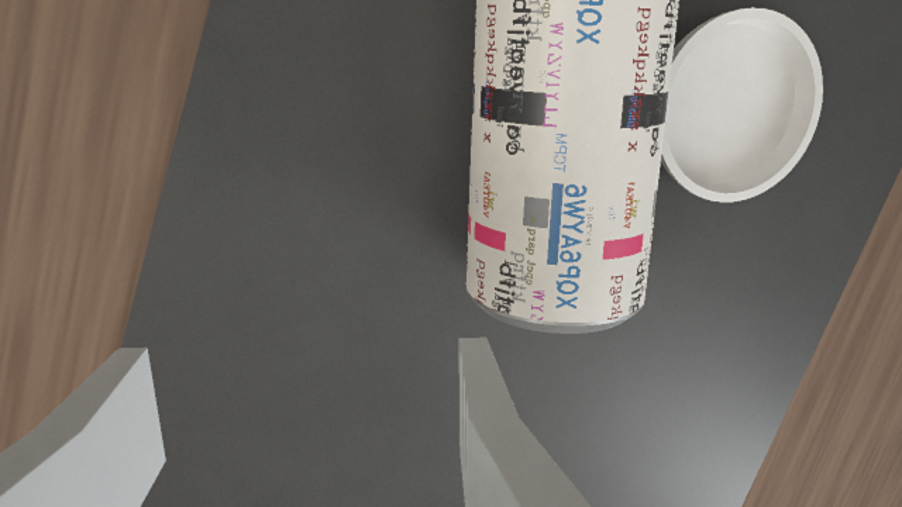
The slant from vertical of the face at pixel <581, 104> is 71 deg.
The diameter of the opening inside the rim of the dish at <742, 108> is 5.7 centimetres.
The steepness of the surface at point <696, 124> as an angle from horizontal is 0 deg.
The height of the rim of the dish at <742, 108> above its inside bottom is 0.7 centimetres.
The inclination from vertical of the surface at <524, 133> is 42 deg.
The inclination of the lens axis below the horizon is 66 deg.
